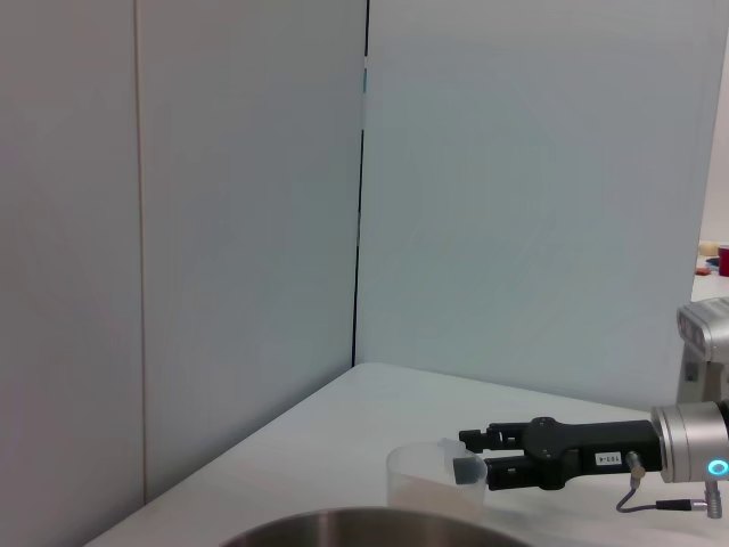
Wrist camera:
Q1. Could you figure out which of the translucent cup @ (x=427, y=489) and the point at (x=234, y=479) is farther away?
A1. Between the translucent cup @ (x=427, y=489) and the point at (x=234, y=479), the greater distance from the camera belongs to the point at (x=234, y=479).

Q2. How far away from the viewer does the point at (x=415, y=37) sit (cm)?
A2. The estimated depth of the point at (x=415, y=37) from the camera is 83.9 centimetres.

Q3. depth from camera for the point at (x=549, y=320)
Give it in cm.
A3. From the viewpoint of this photo, the point at (x=549, y=320) is 84.3 centimetres away.

